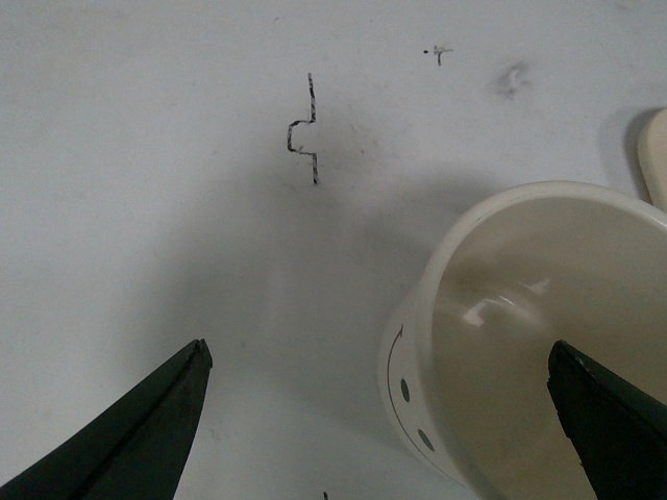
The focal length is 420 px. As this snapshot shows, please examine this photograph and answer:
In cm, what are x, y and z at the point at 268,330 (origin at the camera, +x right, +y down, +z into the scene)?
(-2.8, 3.2, 18.1)

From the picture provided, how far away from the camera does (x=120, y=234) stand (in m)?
0.191

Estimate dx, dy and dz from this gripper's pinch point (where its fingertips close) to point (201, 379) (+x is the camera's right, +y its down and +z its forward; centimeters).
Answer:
(-3.9, 0.7, -0.5)

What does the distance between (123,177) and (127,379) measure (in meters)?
0.096

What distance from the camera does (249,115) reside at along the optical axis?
0.720 feet

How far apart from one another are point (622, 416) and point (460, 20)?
25.1 centimetres

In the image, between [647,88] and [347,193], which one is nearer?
[347,193]

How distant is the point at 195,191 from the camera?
7.95 inches

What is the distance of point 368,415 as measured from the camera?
172 mm

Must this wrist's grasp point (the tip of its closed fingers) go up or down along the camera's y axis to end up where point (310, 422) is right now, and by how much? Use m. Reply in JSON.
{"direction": "down", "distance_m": 0.047}

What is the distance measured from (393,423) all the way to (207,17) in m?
0.241

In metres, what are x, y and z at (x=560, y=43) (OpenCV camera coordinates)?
(0.140, -0.131, 0.253)

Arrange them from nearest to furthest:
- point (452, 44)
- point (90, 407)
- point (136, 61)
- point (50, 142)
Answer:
point (90, 407) < point (50, 142) < point (136, 61) < point (452, 44)

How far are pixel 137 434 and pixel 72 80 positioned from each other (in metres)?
0.221

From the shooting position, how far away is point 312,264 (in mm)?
193

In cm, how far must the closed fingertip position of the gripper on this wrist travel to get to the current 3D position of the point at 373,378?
8.2

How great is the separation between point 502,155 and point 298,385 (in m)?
0.158

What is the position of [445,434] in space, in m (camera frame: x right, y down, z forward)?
(0.024, 0.039, 0.090)

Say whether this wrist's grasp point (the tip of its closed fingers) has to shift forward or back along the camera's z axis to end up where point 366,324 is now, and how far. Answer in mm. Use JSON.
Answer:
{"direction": "forward", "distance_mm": 83}

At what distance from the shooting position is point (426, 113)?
22.7 cm

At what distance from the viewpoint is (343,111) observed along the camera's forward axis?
22.4 centimetres

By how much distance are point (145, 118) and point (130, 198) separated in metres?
0.047

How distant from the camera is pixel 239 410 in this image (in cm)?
16.9

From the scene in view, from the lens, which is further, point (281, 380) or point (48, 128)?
point (48, 128)

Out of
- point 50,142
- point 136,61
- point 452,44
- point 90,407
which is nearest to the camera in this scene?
point 90,407

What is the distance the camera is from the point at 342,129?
0.722 feet
